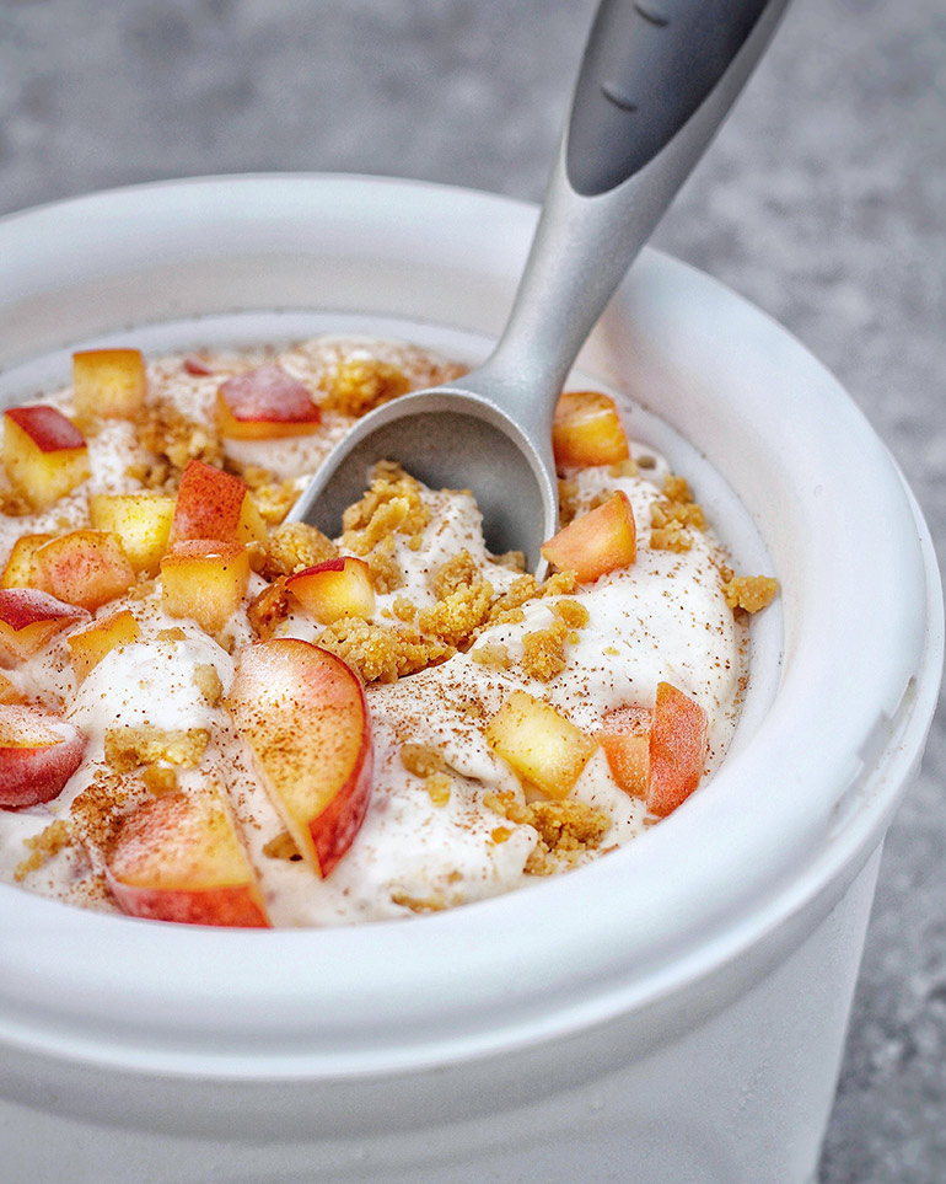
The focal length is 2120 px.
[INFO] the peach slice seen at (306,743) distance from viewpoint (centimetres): 35.9
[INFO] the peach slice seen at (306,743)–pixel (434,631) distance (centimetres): 4.8
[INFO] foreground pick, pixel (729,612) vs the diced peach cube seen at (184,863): diced peach cube seen at (184,863)
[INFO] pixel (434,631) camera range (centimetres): 39.7
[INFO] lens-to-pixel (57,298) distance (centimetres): 45.5
